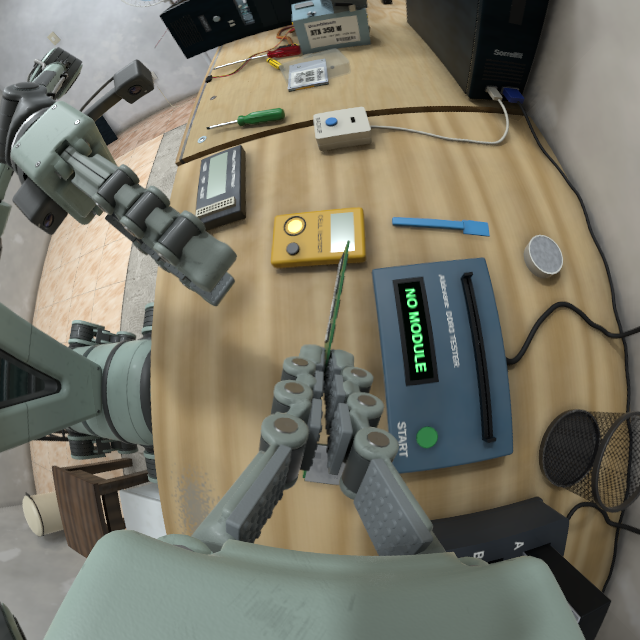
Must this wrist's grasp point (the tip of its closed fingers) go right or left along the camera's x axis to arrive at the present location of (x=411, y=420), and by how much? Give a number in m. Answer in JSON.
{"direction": "right", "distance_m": 0.072}

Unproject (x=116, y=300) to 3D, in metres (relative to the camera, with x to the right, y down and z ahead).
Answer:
(-1.132, -0.108, 1.365)

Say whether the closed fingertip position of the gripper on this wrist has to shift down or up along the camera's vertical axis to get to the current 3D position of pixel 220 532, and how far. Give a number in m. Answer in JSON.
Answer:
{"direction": "down", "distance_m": 0.017}

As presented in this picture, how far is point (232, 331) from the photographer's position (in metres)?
0.308

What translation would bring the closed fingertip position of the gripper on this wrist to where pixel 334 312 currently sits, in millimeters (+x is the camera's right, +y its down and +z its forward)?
(6, -34, 11)

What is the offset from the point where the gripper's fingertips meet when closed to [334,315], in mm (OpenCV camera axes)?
(6, -33, 8)

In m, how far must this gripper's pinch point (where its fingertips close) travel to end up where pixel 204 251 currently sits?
0.086

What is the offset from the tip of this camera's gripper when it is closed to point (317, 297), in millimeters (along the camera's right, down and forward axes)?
(-5, -53, 151)

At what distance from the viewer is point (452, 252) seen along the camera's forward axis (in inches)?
11.02

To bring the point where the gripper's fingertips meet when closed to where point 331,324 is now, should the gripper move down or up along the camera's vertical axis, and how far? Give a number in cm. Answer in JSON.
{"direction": "up", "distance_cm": 2.8}

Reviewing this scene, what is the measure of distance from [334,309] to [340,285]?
14 millimetres

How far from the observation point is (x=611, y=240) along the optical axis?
21.6cm

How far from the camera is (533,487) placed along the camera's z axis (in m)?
0.207

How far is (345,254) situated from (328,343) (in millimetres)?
50

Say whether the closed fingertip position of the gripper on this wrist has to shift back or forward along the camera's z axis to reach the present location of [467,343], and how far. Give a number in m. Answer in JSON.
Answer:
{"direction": "forward", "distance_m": 0.079}

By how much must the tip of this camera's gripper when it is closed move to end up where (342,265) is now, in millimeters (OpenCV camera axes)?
(11, -62, 19)

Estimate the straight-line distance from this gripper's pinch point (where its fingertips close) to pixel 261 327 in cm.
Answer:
17.0

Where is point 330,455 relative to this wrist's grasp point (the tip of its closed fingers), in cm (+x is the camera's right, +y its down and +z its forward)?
(0.2, 1.8, -4.8)

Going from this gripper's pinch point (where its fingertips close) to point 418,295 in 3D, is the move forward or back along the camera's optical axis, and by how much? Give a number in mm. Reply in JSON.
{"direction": "forward", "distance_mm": 96}
